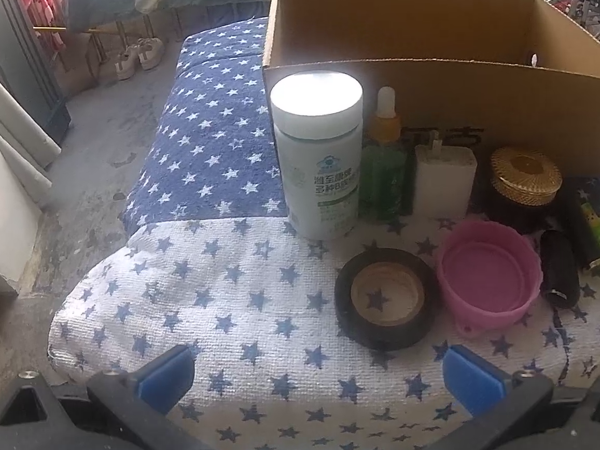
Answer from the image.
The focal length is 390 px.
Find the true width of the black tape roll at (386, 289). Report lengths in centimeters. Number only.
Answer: 6.7
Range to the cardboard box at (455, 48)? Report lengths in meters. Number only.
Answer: 0.412
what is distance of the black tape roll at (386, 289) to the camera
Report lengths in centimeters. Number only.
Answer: 25.0
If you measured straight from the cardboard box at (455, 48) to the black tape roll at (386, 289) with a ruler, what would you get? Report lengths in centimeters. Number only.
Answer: 35.1
